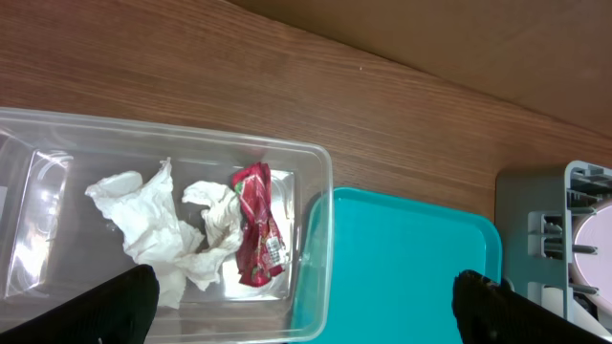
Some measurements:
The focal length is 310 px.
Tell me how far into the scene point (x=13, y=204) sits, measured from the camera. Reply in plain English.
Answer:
About 31.7 centimeters.
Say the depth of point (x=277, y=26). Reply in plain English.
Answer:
It's about 43.8 centimeters away.
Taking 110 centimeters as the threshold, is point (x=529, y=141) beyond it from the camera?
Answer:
No
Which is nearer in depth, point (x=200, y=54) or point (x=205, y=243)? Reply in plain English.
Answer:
Going with point (x=205, y=243).
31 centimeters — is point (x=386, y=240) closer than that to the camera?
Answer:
No
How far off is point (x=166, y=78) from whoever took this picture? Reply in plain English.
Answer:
Depth: 38.6 centimeters.
